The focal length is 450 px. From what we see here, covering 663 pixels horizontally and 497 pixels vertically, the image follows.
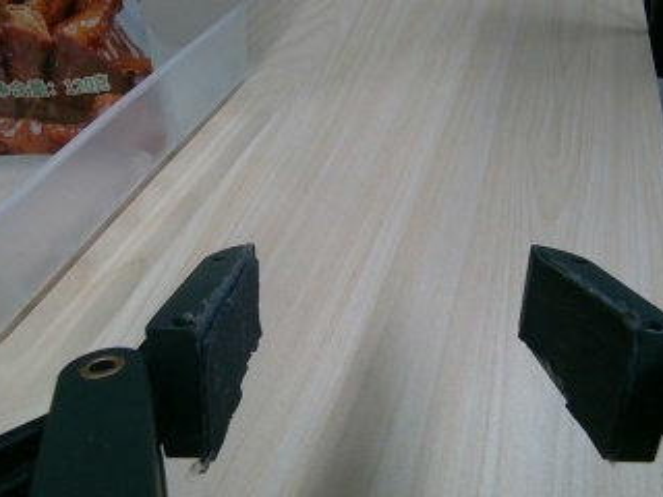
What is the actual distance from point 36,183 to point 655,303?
0.822 ft

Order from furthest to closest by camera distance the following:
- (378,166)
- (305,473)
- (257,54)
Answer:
(257,54) > (378,166) > (305,473)

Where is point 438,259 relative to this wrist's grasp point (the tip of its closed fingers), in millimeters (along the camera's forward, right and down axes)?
(90, 34, -2)

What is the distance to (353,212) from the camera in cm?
21.7

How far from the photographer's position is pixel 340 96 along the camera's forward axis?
274 millimetres

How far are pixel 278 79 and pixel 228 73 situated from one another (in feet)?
0.13

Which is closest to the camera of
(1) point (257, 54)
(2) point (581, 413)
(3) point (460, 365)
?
(2) point (581, 413)

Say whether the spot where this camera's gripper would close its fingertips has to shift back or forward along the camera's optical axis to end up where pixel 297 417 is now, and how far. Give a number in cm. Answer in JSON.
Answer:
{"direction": "forward", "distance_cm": 4.4}

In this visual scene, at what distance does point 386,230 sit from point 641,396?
0.15 m

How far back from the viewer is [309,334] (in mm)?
176

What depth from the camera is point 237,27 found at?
23.9 cm

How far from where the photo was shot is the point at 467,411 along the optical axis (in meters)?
0.16

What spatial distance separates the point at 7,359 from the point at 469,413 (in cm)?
16.7

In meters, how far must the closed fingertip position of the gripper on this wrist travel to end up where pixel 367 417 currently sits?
0.07

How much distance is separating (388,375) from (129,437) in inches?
4.97

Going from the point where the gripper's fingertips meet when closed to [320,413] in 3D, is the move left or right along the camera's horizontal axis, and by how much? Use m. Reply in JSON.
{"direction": "left", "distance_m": 0.019}

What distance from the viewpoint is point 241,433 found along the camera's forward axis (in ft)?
0.50

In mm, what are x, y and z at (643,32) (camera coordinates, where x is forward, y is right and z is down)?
(354, 256, -178)

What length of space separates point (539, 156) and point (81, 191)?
0.23 metres

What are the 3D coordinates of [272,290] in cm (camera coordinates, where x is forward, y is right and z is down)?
(18.8, -2.4, 1.8)

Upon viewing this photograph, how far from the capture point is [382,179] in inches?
9.14

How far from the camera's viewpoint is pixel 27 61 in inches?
6.96

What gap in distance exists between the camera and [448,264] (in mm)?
201

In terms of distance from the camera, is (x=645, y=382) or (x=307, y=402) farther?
(x=307, y=402)

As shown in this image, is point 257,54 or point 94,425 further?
point 257,54

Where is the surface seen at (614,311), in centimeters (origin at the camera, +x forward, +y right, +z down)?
(7.2, 4.7, 1.0)

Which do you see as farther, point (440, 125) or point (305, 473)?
point (440, 125)
